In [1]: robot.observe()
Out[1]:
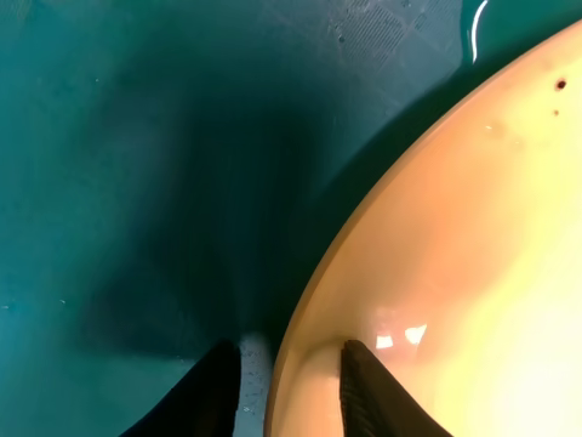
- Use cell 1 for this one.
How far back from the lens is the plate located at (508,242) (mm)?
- 90 mm
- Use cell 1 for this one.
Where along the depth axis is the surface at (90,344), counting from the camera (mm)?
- 98 mm
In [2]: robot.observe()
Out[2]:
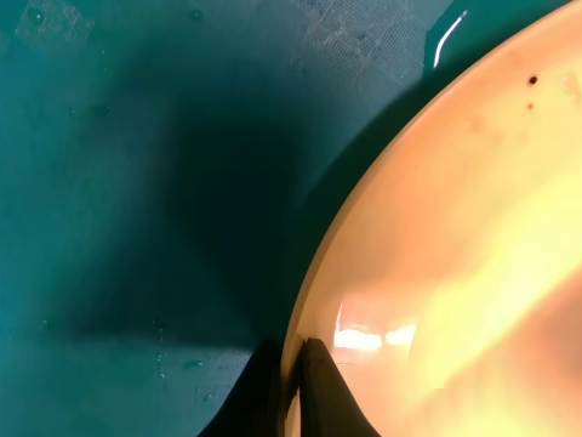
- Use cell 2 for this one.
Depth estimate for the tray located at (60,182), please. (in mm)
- 89 mm
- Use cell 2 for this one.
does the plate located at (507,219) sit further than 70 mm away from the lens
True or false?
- true
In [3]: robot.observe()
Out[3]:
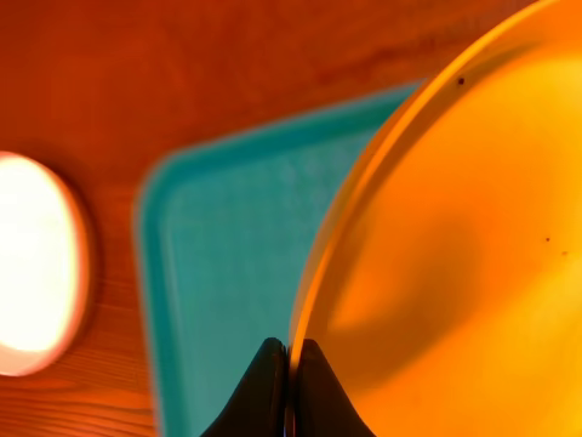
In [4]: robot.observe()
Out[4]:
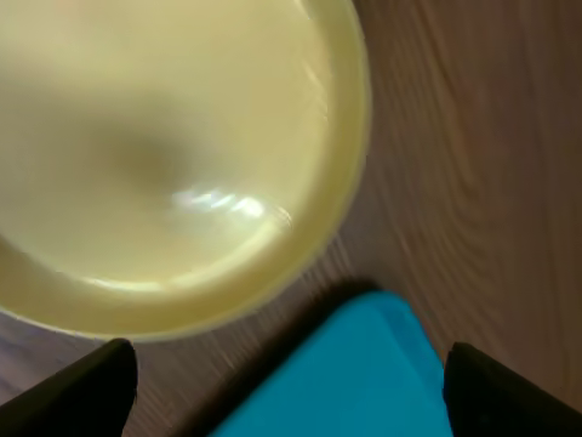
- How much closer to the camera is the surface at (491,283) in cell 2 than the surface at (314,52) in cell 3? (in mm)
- 146 mm
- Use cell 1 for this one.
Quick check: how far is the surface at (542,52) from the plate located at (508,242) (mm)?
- 41 mm
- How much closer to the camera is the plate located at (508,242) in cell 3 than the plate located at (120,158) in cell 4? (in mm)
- 73 mm
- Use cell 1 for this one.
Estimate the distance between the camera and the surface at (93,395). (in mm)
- 102 mm
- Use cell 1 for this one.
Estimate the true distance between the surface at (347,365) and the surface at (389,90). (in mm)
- 60 mm
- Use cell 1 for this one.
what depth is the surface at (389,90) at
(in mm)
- 81 mm
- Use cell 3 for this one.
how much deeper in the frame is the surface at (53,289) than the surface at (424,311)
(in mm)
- 225 mm
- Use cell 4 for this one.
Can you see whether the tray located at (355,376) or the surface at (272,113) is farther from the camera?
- the tray located at (355,376)
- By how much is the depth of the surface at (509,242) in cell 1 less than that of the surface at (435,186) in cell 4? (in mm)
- 188 mm
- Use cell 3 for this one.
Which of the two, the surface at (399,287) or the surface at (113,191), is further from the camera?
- the surface at (113,191)
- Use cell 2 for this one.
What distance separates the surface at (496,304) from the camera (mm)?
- 102 mm
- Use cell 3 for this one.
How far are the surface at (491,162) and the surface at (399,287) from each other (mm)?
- 37 mm
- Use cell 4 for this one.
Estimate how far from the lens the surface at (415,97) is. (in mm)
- 250 mm
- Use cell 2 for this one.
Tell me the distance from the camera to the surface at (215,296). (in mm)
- 98 mm
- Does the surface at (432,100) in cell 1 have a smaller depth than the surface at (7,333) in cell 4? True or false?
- true
